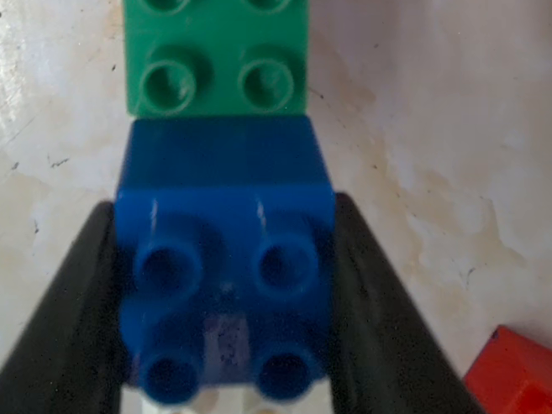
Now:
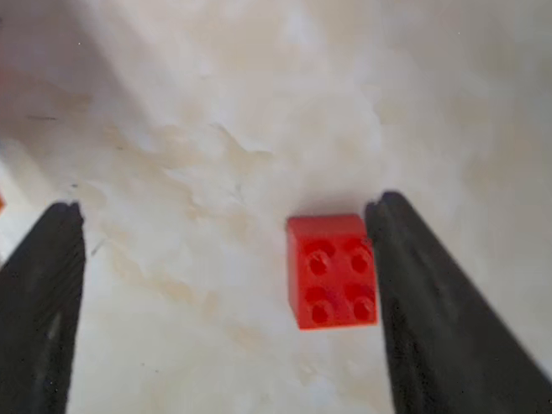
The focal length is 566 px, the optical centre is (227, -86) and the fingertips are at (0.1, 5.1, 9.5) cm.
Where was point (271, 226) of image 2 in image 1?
[480, 323]
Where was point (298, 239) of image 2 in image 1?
[527, 380]
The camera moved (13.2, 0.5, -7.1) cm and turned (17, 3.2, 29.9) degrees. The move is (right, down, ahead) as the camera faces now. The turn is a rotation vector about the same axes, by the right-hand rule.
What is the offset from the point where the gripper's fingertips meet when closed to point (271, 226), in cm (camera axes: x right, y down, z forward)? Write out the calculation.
Match in image 1: (480, 323)
Lens distortion: small
With the camera's turn undone = (480, 323) rotated by (-17, -3.2, -29.9) degrees = (758, 378)
Parallax in x = 758 - 271 = 487 px
Pixels from centre = 758 - 227 = 531 px
Depth = (focal length * move right - pixels from centre * move ahead) / parallax = (566 * 13.2 - 531 * (-7.1)) / 487 = (7471.2 - (-3770.1)) / 487 = 11241.3 / 487 = 23.1 cm
Right of the camera: about 1.8 cm
Down from the camera: about 12.0 cm
From the fingertips = (right, down, depth) - fingertips = (1.8, 12.0, 23.1) - (0.1, 5.1, 9.5) = (1.7, 6.9, 13.6) cm
Between the fingers? no
